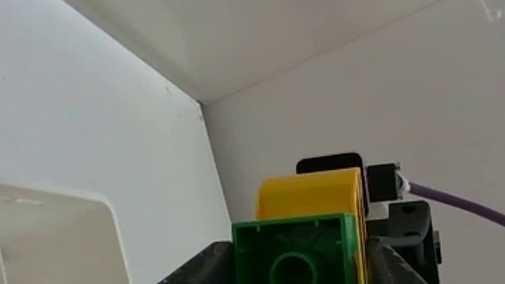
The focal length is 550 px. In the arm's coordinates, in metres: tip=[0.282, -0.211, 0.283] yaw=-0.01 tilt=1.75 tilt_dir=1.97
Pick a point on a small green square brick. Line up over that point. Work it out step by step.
Small green square brick: pixel (296, 276)
Where the gripper would land: (308, 254)
Error right in the image ≈ 0.000 m
Error up in the image ≈ -0.008 m
Image right, in the arm's axes = (cos(yaw), sin(yaw)) = (cos(-0.01), sin(-0.01)) = (1.000, -0.010)
Image up, in the arm's axes = (-sin(yaw), cos(yaw)) = (0.010, 1.000)
Move = error right × image right + error up × image up = 0.000 × (1.000, -0.010) + (-0.008) × (0.010, 1.000) = (0.000, -0.008) m
Target = tip + move = (0.282, -0.211) + (0.000, -0.008) = (0.282, -0.219) m
Length of the move = √(0.000² + (-0.008)²) = 0.008 m
Already lined up (within 0.02 m)? 0.008 < 0.02, so yes
